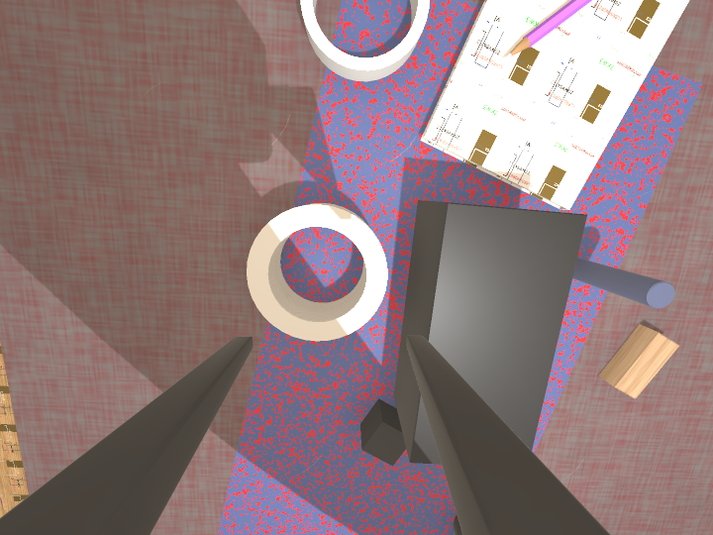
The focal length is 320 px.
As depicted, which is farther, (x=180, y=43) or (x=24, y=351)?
(x=24, y=351)

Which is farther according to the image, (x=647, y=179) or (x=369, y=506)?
(x=369, y=506)

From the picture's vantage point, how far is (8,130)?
266 mm

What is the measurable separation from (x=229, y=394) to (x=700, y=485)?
53.2 centimetres

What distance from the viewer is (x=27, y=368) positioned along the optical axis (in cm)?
31.1

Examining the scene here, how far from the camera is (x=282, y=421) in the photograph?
13.08 inches

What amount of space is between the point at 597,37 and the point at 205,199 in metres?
0.34

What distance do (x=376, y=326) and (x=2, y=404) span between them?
1845 millimetres

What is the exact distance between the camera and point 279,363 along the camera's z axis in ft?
1.04

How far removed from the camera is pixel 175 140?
0.27m

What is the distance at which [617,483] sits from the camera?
14.31 inches

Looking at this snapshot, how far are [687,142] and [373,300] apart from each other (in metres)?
0.31

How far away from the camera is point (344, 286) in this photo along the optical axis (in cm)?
30.3

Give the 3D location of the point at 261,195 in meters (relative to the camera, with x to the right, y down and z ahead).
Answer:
(-0.082, -0.063, 0.283)

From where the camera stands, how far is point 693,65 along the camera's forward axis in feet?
0.89

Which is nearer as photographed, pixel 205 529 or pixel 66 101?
pixel 66 101

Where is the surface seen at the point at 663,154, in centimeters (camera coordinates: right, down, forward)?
(27.1, -10.0, 28.6)

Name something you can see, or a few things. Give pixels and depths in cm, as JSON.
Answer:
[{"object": "book", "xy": [548, 90], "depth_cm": 26.0}, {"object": "cube", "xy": [382, 433], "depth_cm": 29.9}, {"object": "box", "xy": [486, 308], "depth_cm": 22.0}, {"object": "pencil", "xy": [549, 25], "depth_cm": 24.2}, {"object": "cylinder", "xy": [625, 283], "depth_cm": 23.9}, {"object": "block", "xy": [638, 361], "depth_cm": 30.5}]
